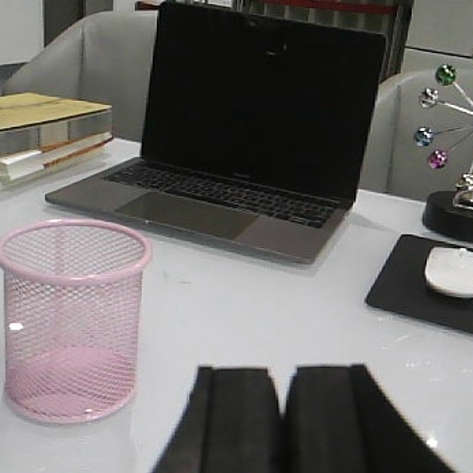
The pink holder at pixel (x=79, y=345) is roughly 7.6 cm across.
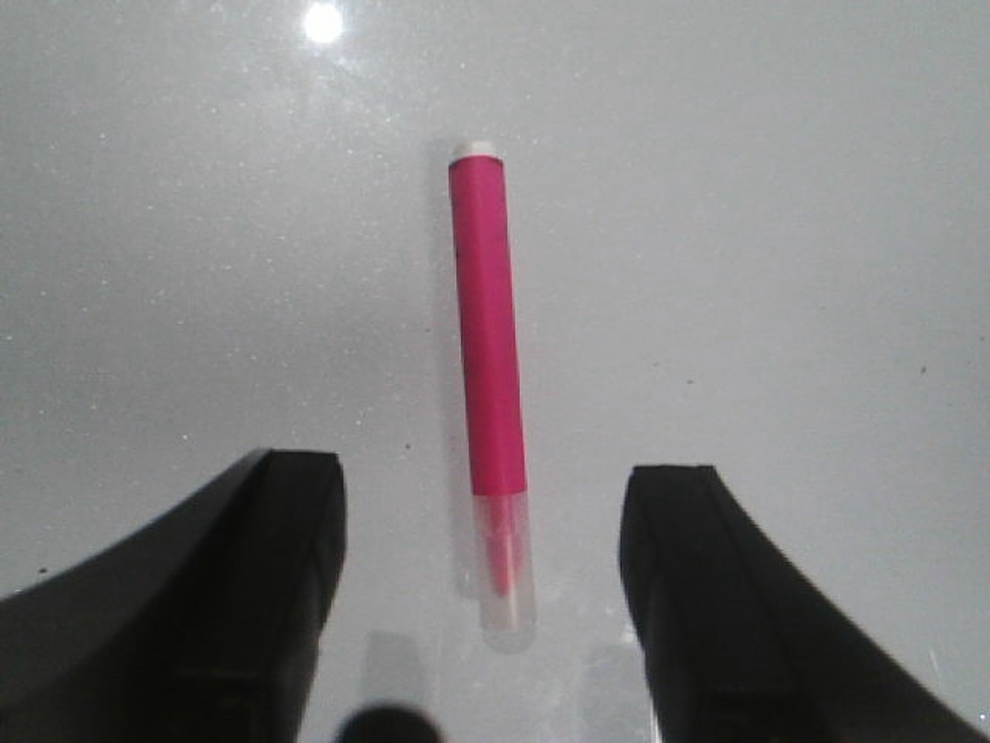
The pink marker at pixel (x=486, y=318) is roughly 1.4 cm across.
